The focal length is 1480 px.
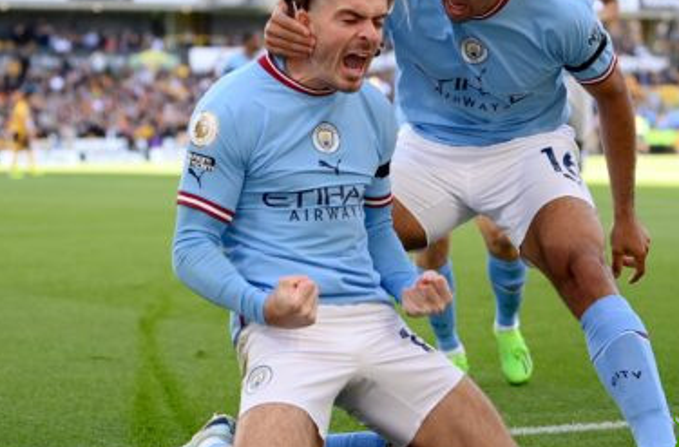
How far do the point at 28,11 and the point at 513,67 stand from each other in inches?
1666

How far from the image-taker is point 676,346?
314 inches

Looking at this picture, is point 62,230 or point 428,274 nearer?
point 428,274

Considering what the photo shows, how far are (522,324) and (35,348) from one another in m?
2.95

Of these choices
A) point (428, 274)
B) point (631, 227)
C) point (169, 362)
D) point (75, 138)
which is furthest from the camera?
point (75, 138)

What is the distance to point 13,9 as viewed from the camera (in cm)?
4577

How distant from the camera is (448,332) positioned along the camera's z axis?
7.04 metres

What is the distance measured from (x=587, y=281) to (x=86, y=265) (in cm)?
837

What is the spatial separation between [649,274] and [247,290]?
784cm

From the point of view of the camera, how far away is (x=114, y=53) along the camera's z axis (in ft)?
151

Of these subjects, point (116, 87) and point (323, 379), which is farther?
point (116, 87)

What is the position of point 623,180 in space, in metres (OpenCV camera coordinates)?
(1.04, -0.16, 5.39)

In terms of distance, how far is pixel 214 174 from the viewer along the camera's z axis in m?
4.61

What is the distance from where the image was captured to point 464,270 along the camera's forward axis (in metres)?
12.5

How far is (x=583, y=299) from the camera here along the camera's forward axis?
511 centimetres

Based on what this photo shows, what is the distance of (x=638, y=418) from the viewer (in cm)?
471

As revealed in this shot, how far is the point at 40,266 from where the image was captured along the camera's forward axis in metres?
12.7

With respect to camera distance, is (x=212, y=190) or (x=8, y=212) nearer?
(x=212, y=190)

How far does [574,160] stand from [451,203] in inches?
20.8

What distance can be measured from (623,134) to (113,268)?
310 inches

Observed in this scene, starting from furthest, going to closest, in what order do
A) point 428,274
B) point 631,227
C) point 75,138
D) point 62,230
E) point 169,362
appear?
point 75,138 → point 62,230 → point 169,362 → point 631,227 → point 428,274

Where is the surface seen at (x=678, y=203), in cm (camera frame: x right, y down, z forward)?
(483, -28, 2107)

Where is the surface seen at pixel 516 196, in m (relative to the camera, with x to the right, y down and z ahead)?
(0.69, -0.11, 5.75)
